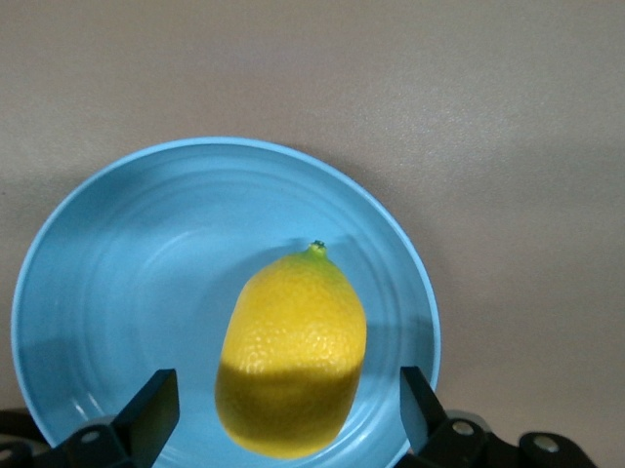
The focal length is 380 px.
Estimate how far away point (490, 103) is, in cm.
18.2
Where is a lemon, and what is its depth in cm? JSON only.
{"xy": [296, 336], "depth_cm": 13.9}
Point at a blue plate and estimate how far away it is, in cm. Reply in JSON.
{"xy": [138, 268], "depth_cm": 18.9}
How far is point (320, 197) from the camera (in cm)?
17.7
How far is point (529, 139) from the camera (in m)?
0.18
